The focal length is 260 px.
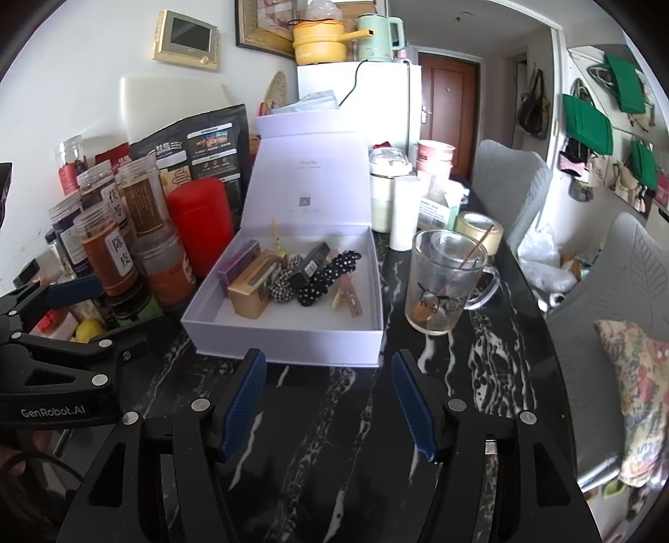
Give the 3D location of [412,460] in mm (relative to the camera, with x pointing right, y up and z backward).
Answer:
(75, -159, -185)

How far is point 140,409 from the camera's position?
21.8 cm

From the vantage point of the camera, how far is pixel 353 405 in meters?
0.236

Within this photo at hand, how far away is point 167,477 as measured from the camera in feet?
0.532

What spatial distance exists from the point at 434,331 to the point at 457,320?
32 mm

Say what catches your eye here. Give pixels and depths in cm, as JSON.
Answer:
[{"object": "red canister", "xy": [200, 223], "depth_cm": 34.4}, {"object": "black box", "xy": [311, 260], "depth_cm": 35.5}, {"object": "checked scrunchie", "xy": [282, 286], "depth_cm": 33.7}, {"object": "pink tube", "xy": [349, 299], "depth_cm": 30.3}, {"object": "gold box", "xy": [250, 292], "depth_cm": 30.4}, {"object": "black dotted hair clip", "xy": [328, 275], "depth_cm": 33.1}]

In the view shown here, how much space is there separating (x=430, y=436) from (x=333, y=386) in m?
0.198

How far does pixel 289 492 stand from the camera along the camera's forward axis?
0.168 metres

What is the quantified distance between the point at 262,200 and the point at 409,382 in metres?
0.410

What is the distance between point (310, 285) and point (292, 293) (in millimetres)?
30

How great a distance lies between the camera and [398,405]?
23.2 cm

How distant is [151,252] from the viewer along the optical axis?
0.936ft

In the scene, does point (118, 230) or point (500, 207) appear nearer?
point (118, 230)

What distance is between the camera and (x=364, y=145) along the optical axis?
442mm

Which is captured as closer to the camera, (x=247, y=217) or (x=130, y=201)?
(x=130, y=201)

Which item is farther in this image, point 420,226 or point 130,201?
point 420,226

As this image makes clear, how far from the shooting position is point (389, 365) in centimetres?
27.1

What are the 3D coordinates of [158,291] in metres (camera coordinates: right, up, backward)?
(-0.249, -0.009, -0.317)
